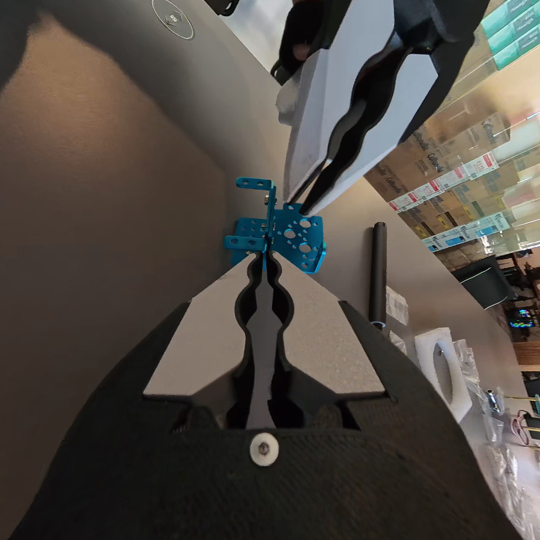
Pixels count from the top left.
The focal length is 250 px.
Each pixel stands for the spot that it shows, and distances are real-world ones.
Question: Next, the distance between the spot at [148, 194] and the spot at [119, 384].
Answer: 11.8 cm

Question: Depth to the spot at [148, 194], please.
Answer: 15.0 cm

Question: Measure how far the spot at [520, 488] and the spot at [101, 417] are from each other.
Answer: 70.9 cm

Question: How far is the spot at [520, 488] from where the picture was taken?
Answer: 43.7 cm

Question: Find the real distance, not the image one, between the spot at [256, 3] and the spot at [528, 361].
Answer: 434.8 cm

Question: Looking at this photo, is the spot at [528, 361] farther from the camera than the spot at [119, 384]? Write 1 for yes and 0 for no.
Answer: 1

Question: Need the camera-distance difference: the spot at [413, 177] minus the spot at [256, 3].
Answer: 102.4 cm

